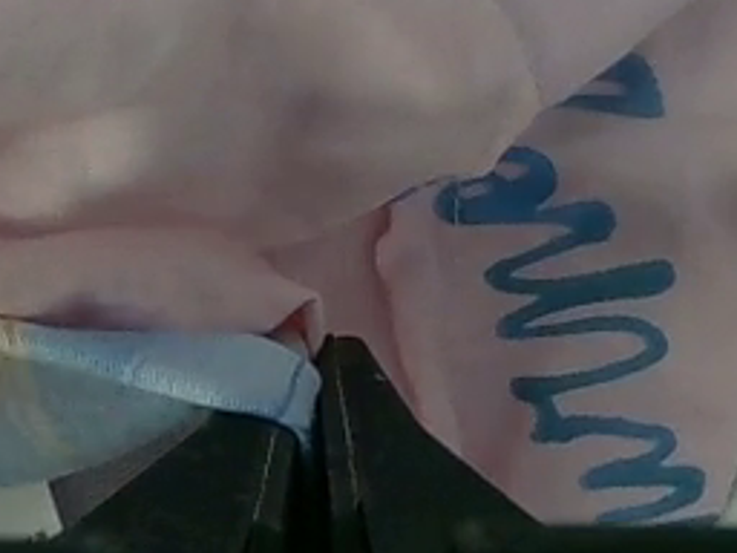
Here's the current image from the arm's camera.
What's the z-distance of pixel column 82, row 462 from the camera?
A) 6.3 centimetres B) 13.2 centimetres

B)

distance camera pixel column 142, row 292
A) 12.6 centimetres B) 5.7 centimetres C) 2.6 centimetres D) 1.2 centimetres

A)

How far from the camera would you say pixel column 125, row 116 is?
A) 5.9 centimetres B) 12.5 centimetres

B)

Where along the depth axis is pixel column 384, row 61, counting from the camera?
A) 19.6 centimetres B) 12.3 centimetres C) 7.7 centimetres

B)

Camera-to-pixel column 312, row 416 range?
A) 2.3 centimetres B) 4.0 centimetres C) 6.9 centimetres D) 11.9 centimetres

D)

Estimate the camera's range to pixel column 459, row 122.
A) 18.1 centimetres B) 12.6 centimetres

B)

Where along the depth axis is pixel column 15, row 15, counting from the camera?
A) 21.3 centimetres B) 12.2 centimetres

B)

